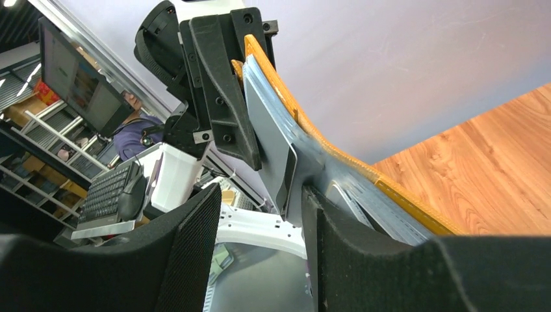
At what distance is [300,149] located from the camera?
0.423ft

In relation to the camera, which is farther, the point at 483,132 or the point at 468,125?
the point at 468,125

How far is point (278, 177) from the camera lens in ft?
0.51

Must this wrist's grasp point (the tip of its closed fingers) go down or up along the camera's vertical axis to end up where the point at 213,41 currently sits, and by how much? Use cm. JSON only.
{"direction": "up", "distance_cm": 9.8}

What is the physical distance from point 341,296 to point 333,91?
2.061ft

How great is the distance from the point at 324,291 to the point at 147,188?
556 millimetres

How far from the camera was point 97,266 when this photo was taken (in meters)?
0.04

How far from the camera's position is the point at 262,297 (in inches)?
25.76

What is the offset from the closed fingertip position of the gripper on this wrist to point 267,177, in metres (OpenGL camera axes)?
(0.003, 0.005, -0.023)

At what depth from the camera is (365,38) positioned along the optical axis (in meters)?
0.58

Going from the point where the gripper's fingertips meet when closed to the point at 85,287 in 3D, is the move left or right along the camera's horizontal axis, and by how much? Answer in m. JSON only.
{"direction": "left", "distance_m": 0.026}

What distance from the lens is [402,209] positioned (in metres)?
0.10

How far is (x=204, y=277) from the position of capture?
0.11 metres

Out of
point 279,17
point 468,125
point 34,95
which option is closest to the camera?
point 279,17

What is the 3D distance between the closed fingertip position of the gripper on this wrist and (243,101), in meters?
0.06

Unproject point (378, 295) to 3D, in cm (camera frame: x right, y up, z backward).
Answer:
(2.0, -2.6, -5.2)

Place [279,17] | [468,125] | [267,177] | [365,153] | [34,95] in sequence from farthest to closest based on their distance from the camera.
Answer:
[34,95]
[365,153]
[468,125]
[279,17]
[267,177]

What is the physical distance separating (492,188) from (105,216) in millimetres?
791

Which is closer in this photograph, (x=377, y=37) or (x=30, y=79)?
(x=377, y=37)

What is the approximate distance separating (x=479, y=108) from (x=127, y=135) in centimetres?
135.8

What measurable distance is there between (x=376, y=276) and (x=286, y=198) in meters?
0.11

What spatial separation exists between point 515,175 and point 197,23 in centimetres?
57.4

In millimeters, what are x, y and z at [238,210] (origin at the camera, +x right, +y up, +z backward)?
(-64, -105, -527)

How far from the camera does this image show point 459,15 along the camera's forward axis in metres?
0.54

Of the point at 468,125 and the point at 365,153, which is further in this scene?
the point at 365,153

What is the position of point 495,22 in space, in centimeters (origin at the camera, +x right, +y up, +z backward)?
(43.7, 25.9, -54.3)

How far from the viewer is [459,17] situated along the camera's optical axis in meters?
0.54
